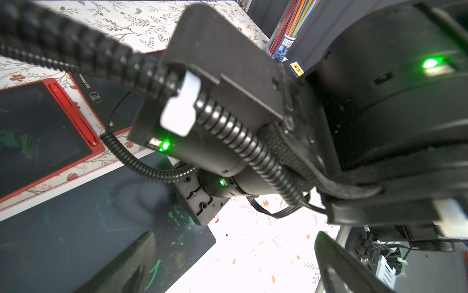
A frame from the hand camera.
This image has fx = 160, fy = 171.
**how should u move the fingers to reach the red stylus (side, height, depth)
In inches, please.**
left 10.7, up 2.0, forward 7.8

**Would the gripper have to move left or right to meet the writing tablet at 49,138?**
left

**10 inches forward along the gripper axis — would that still leave it short of the writing tablet at 49,138?**
No.

